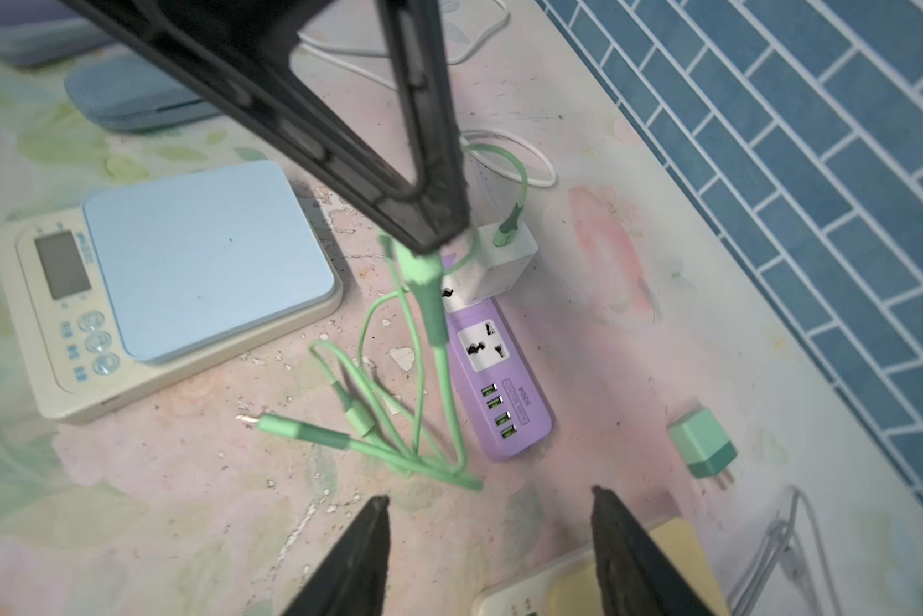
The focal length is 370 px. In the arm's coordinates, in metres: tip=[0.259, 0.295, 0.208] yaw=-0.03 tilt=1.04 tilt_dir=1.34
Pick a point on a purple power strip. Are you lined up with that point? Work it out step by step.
Purple power strip: pixel (498, 366)
Going straight down, the gripper lands at: (391, 526)
Gap right in the image ≈ 0.067 m
Gap up in the image ≈ 0.103 m
Image right, in the arm's axes = (cos(yaw), sin(yaw)) = (cos(-0.03), sin(-0.03)) = (1.000, -0.030)
Image up, in the arm's axes = (-sin(yaw), cos(yaw)) = (0.030, 1.000)
Move = gap right × image right + gap up × image up = 0.067 × (1.000, -0.030) + 0.103 × (0.030, 1.000) = (0.070, 0.101) m
New position = tip + move = (0.259, 0.295) + (0.070, 0.101) = (0.329, 0.396) m
Distance to move = √(0.070² + 0.101²) = 0.123 m
Lined up (within 0.02 m)? 0.123 ≥ 0.02, so no
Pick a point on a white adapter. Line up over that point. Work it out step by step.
White adapter: pixel (501, 259)
Going straight down, the gripper lands at: (391, 526)
Gap right in the image ≈ 0.048 m
Gap up in the image ≈ 0.158 m
Image right, in the arm's axes = (cos(yaw), sin(yaw)) = (cos(-0.03), sin(-0.03)) = (1.000, -0.030)
Image up, in the arm's axes = (-sin(yaw), cos(yaw)) = (0.030, 1.000)
Move = gap right × image right + gap up × image up = 0.048 × (1.000, -0.030) + 0.158 × (0.030, 1.000) = (0.053, 0.157) m
New position = tip + move = (0.259, 0.295) + (0.053, 0.157) = (0.312, 0.452) m
Distance to move = √(0.053² + 0.157²) = 0.166 m
Lined up before the move (within 0.02 m)? 0.166 ≥ 0.02, so no
